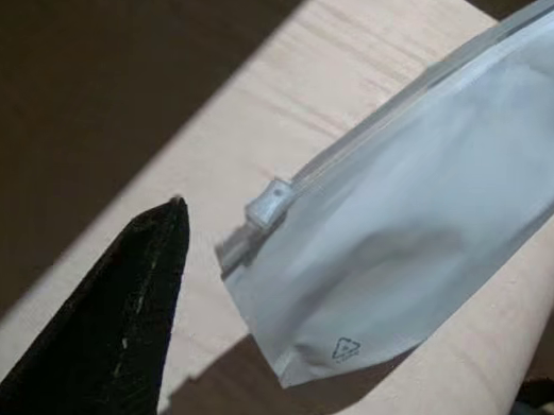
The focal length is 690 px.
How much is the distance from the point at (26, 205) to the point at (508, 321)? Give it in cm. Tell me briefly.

~22.2 cm

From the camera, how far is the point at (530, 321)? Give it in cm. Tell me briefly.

The depth is 32.2 cm.

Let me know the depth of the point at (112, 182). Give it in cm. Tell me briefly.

31.2 cm, roughly.

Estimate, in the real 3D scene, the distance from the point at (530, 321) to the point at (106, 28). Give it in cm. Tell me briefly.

Just about 25.1 cm.

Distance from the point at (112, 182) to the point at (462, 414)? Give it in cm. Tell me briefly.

~18.4 cm

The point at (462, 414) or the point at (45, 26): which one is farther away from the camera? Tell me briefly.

The point at (45, 26), it's more distant.

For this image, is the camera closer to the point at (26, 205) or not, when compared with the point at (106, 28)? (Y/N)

Y

